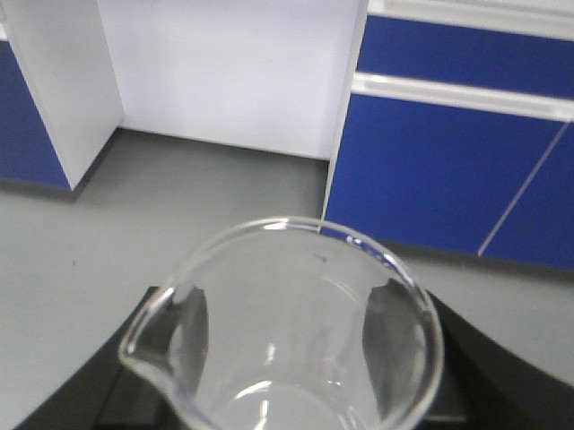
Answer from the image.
Q: How far off is the point at 150,253 from whoever took this picture, in cm? Round it. Don't use digits.
A: one hundred seventeen centimetres
Q: Depth order question: does the point at 317,270 come after the point at 485,246 going away from the camera? Write 1 for yes and 0 for no.
A: 0
Q: At what distance from the camera does the point at 160,63 appear, in cm? Round it. Don't use digits.
A: one hundred twenty-seven centimetres
